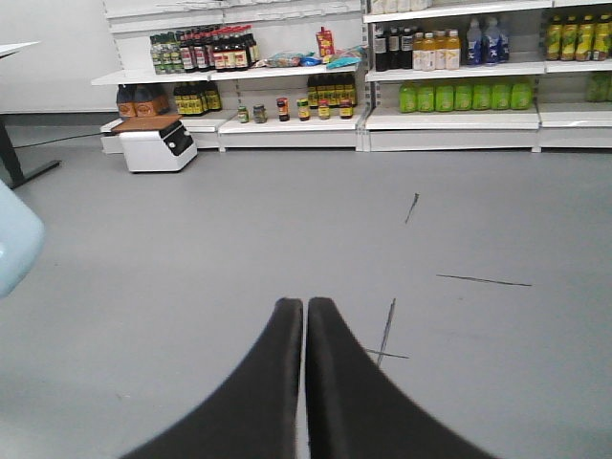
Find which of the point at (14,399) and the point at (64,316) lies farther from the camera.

point at (64,316)

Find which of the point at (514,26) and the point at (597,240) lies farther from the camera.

point at (514,26)

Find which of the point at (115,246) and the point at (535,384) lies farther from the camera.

point at (115,246)

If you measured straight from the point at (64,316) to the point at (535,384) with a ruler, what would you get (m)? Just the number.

1.53

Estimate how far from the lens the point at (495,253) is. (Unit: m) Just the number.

1.74

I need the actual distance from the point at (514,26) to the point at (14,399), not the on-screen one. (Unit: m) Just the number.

2.83

